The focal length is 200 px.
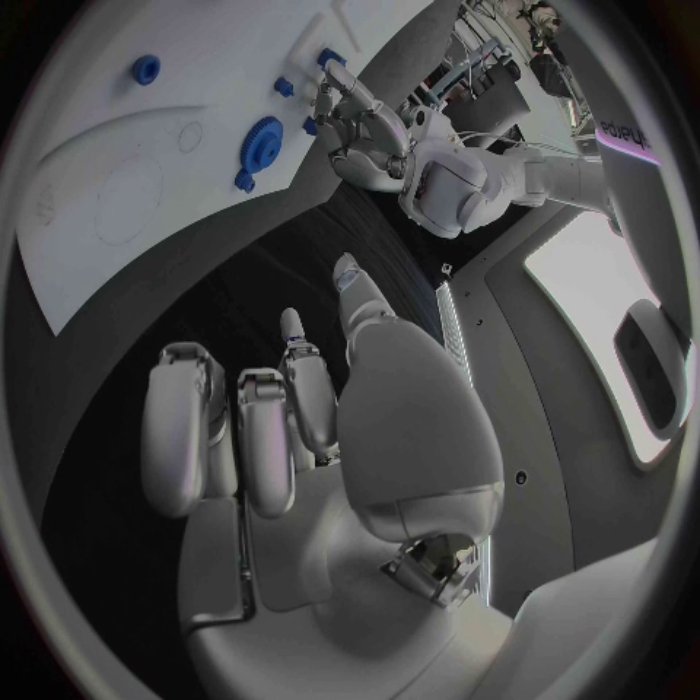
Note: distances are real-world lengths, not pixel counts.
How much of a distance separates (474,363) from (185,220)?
232.6 cm

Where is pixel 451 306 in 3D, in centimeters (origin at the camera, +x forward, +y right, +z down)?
(245.7, 147.4, -47.3)

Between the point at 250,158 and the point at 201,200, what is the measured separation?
64mm

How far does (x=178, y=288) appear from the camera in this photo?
22.2cm

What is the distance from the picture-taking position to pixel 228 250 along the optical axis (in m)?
0.304

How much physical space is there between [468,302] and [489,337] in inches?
23.38

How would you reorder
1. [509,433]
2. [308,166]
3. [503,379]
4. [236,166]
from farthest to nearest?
[503,379], [509,433], [308,166], [236,166]

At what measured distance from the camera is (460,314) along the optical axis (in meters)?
2.317

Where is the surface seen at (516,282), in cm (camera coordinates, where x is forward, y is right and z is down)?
(181.3, 211.6, -66.4)

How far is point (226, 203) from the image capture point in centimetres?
20.0

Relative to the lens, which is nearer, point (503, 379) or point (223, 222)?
point (223, 222)

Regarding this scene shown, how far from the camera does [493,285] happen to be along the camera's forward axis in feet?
6.841

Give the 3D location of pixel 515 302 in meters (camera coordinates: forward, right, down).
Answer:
(1.731, 1.963, -0.434)

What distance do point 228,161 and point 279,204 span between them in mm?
241

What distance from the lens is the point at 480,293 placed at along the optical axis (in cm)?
219.5

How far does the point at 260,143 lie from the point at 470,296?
282.5 cm

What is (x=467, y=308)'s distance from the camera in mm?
2260

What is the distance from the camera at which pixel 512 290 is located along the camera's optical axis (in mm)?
1822

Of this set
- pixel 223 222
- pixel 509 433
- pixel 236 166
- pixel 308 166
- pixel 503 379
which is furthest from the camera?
pixel 503 379

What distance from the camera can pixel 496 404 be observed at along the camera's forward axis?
147.2 cm

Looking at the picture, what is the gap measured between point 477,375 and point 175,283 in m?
2.258
